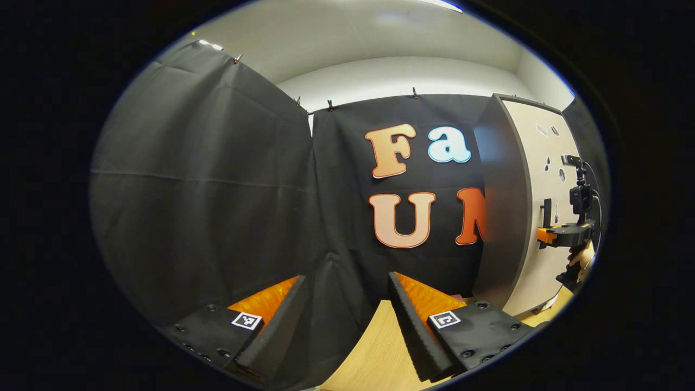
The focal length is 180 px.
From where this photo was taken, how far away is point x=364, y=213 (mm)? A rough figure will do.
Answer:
897
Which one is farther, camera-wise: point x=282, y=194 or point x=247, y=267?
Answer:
point x=282, y=194
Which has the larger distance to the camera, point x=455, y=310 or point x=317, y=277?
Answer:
point x=317, y=277
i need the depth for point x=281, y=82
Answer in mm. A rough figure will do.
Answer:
1552
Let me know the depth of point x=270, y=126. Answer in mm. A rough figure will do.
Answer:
633
